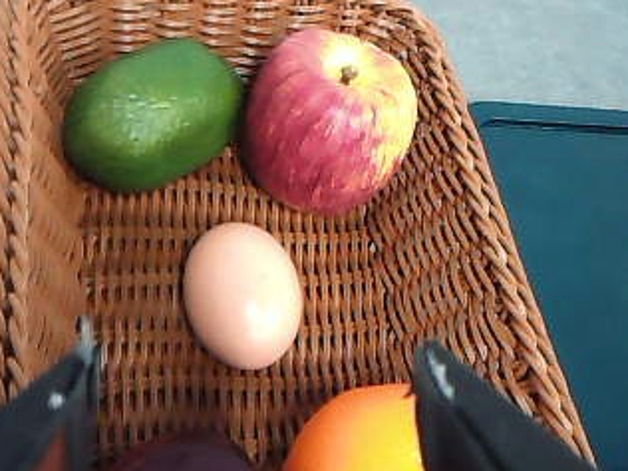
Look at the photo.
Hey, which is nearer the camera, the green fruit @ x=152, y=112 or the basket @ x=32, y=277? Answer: the basket
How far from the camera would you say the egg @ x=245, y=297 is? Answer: 33.0 cm
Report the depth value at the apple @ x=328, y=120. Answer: 35.0 cm
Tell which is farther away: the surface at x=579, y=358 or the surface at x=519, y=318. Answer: the surface at x=579, y=358
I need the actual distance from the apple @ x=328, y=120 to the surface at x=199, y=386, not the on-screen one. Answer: 11.3 cm
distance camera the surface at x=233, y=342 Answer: 32.8 cm
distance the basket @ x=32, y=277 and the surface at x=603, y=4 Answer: 42.7 cm
